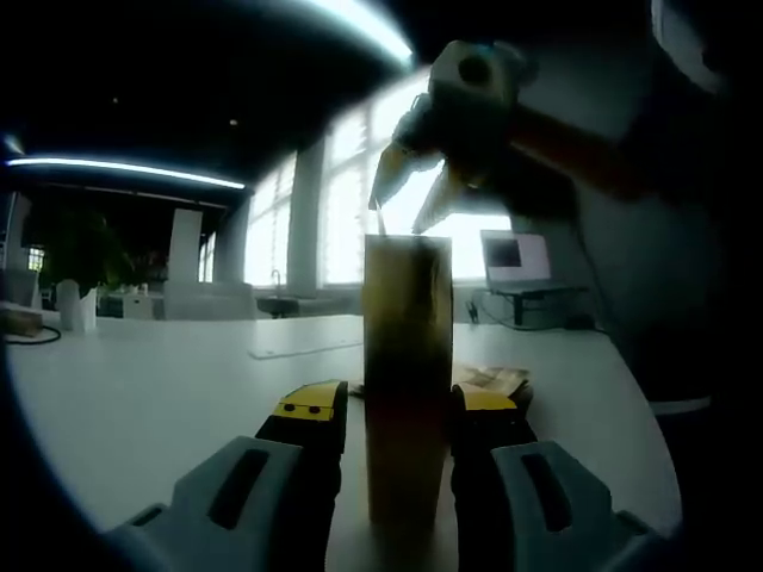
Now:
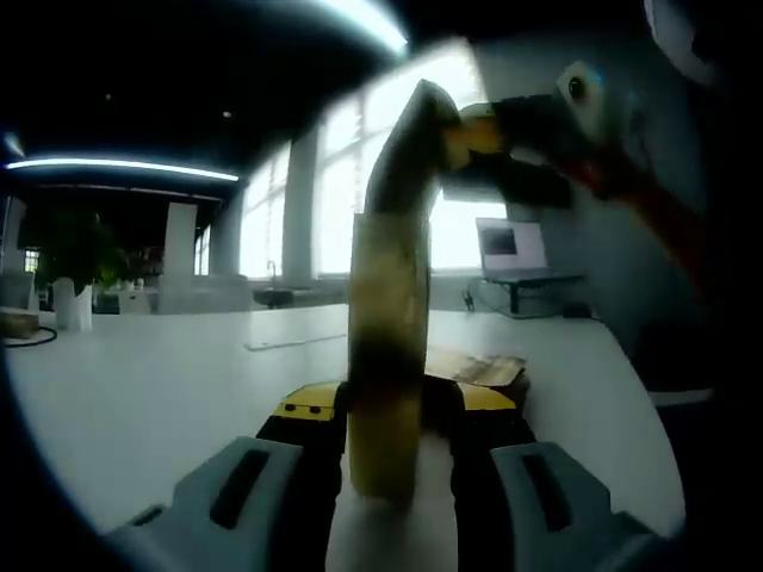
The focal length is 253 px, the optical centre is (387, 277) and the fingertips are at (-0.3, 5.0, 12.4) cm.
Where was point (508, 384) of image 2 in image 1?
[511, 394]
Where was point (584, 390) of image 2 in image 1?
[586, 400]
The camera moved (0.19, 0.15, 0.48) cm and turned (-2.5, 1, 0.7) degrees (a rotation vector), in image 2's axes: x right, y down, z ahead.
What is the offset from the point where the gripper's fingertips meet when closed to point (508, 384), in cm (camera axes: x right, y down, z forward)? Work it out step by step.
Match in image 1: (511, 394)
Lens distortion: too large to triangulate
Depth ≈ 20.3 cm
Right of the camera ≈ 11.4 cm
Down from the camera ≈ 10.1 cm
Offset = (right, down, depth) - fingertips = (11.4, 10.1, 20.3) - (-0.3, 5.0, 12.4) = (11.7, 5.1, 7.9) cm
Between the fingers? no
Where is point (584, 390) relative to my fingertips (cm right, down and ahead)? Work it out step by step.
Match in image 1: (586, 400)
Lens distortion: too large to triangulate
Depth ≈ 20.4 cm
Right of the camera ≈ 23.0 cm
Down from the camera ≈ 13.2 cm
Offset = (right, down, depth) - fingertips = (23.0, 13.2, 20.4) - (-0.3, 5.0, 12.4) = (23.3, 8.2, 8.0) cm
Between the fingers? no
